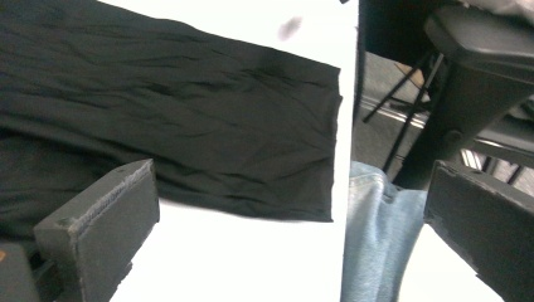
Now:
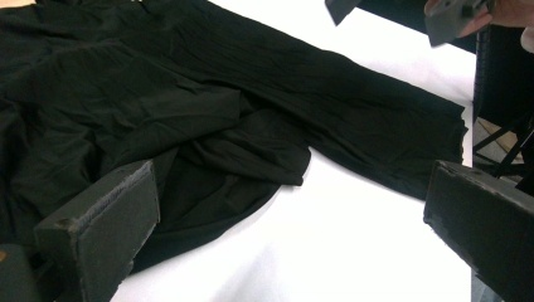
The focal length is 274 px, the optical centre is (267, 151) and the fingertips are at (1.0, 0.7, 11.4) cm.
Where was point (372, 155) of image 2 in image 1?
[204, 170]
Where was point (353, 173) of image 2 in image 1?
[177, 204]
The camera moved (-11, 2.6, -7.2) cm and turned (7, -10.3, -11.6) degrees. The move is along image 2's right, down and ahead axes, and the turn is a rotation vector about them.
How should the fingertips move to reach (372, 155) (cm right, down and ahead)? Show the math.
In image 1: (204, 170)
Lens distortion: small
Corrected for the turn = (204, 170) rotated by (-7, 10.3, 11.6) degrees = (248, 195)
Parallax in x = 248 - 372 = -124 px
Pixels from centre = 248 - 267 = -19 px
Depth = (focal length · move right - pixels from centre · move ahead) / parallax = (274 · (-11) - (-19) · (-7.2)) / (-124) = (-3014 - 136.8) / (-124) = -3150.8 / (-124) = 25.4 cm
Right of the camera = (x - centre x) · depth / focal length = (372 - 267) · 25.4 / 274 = 9.7 cm
Down from the camera = (y - centre y) · depth / focal length = (155 - 151) · 25.4 / 274 = 0.4 cm
From the fingertips = (right, down, depth) - fingertips = (9.7, 0.4, 25.4) - (1.0, 0.7, 11.4) = (8.7, -0.3, 14.0) cm
Between the fingers? no
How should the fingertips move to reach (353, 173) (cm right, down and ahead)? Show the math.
In image 1: (177, 204)
Lens distortion: small
Corrected for the turn = (177, 204) rotated by (-7, 10.3, 11.6) degrees = (215, 222)
Parallax in x = 215 - 353 = -138 px
Pixels from centre = 215 - 267 = -52 px
Depth = (focal length · move right - pixels from centre · move ahead) / parallax = (274 · (-11) - (-52) · (-7.2)) / (-138) = (-3014 - 374.4) / (-138) = -3388.4 / (-138) = 24.6 cm
Right of the camera = (x - centre x) · depth / focal length = (353 - 267) · 24.6 / 274 = 7.7 cm
Down from the camera = (y - centre y) · depth / focal length = (173 - 151) · 24.6 / 274 = 2.0 cm
From the fingertips = (right, down, depth) - fingertips = (7.7, 2.0, 24.6) - (1.0, 0.7, 11.4) = (6.7, 1.3, 13.2) cm
Between the fingers? no
